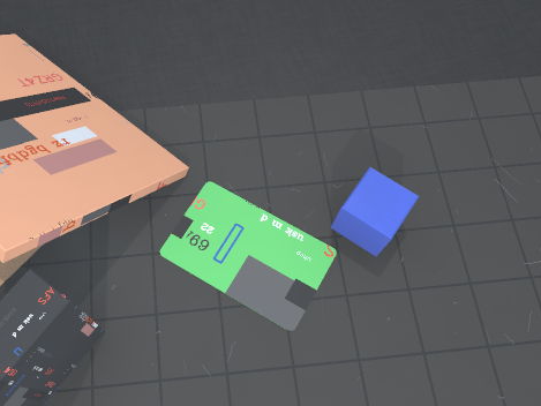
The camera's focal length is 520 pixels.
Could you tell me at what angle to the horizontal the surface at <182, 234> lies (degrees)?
~0 deg
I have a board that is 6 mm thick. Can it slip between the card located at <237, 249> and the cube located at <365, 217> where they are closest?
Yes
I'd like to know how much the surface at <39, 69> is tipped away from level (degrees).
~37 deg
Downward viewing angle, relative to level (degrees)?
~65 deg
